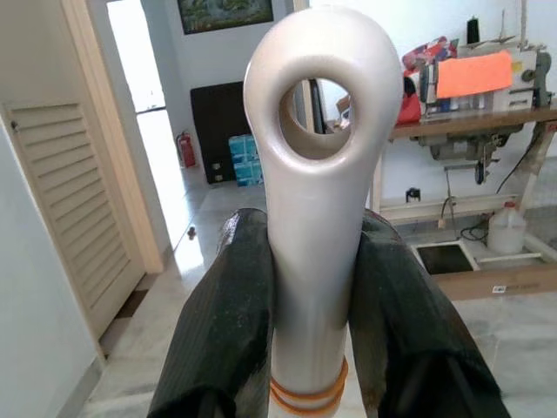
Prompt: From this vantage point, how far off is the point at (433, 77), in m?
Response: It's roughly 1.28 m from the lens.

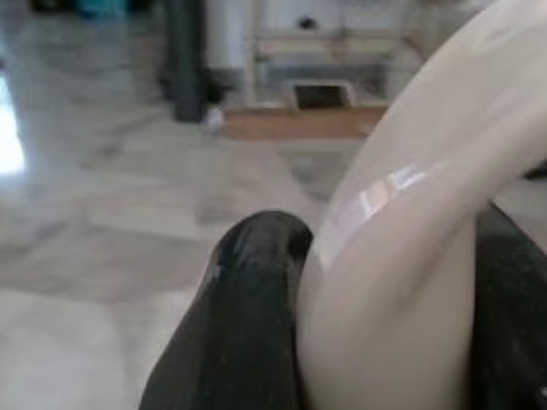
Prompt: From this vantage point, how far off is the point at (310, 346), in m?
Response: It's roughly 0.07 m from the lens.

